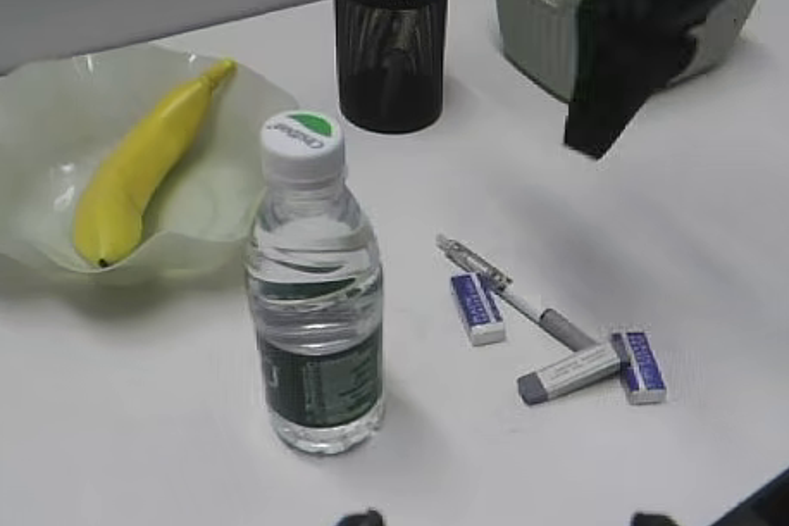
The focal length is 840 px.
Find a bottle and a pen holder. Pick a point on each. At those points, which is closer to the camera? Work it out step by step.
Bottle: pixel (314, 292), depth ≈ 34.6 cm
Pen holder: pixel (391, 49), depth ≈ 57.8 cm
Depths: 34.6 < 57.8
Closer: bottle
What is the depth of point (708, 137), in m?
0.655
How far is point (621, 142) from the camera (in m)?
0.639
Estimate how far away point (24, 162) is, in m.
0.528
